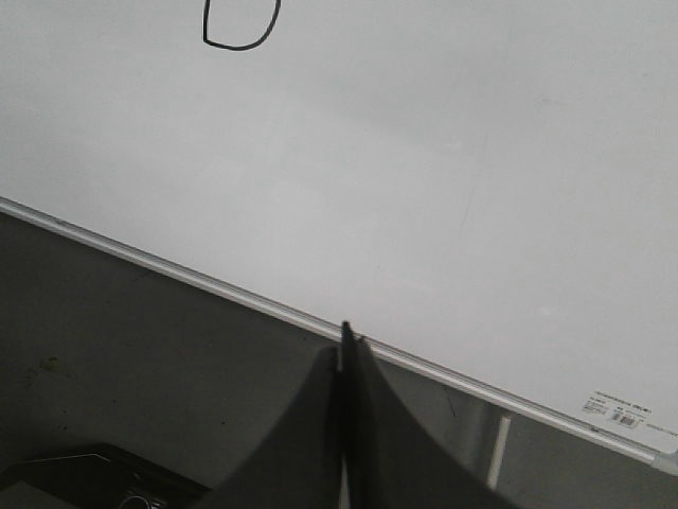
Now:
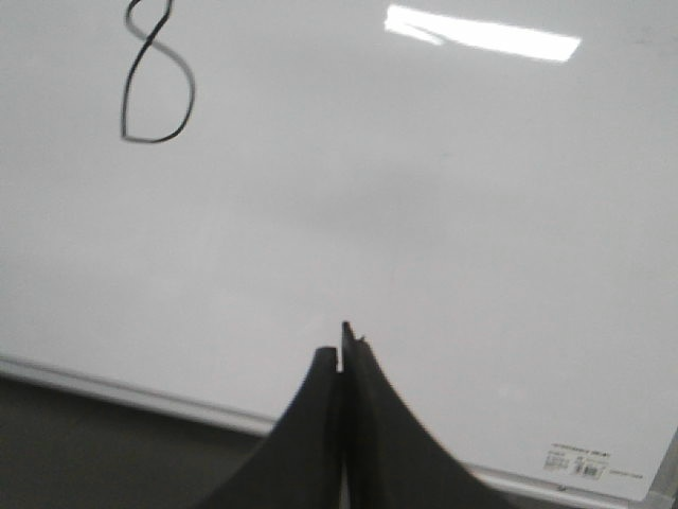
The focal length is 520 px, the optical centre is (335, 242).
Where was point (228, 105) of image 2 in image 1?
[315, 17]
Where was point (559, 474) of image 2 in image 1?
[596, 417]
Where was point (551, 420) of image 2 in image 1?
[599, 371]
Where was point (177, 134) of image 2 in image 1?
[259, 43]
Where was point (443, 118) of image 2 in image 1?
[551, 55]
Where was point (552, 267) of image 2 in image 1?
[637, 229]
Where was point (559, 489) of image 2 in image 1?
[593, 429]
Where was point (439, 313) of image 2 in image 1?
[505, 257]
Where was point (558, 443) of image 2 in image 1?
[601, 392]
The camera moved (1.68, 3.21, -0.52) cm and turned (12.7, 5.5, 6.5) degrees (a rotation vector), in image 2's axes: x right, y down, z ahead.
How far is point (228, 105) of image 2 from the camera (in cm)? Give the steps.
In image 1: (315, 17)
Lens distortion: small
Corrected for the turn = (315, 17) rotated by (-12.7, -5.5, -6.5) degrees = (250, 148)
Parallax in y = 148 − 105 = 43 px
Pixels from centre = 148 − 242 = -94 px
Depth = (focal length × move down − pixels from centre × move ahead) ÷ parallax = (520 × 3.21 − (-94) × (-0.52)) ÷ 43 = (1669.2 − 48.88) ÷ 43 = 1620.32 ÷ 43 = 37.7 cm
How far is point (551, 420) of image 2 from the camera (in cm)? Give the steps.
In image 1: (599, 371)
Lens distortion: small
Corrected for the turn = (599, 371) rotated by (-12.7, -5.5, -6.5) degrees = (576, 463)
Parallax in y = 463 − 420 = 43 px
Pixels from centre = 463 − 242 = 221 px
Depth = (focal length × move down − pixels from centre × move ahead) ÷ parallax = (520 × 3.21 − 221 × (-0.52)) ÷ 43 = (1669.2 − (-114.92)) ÷ 43 = 1784.12 ÷ 43 = 41.5 cm
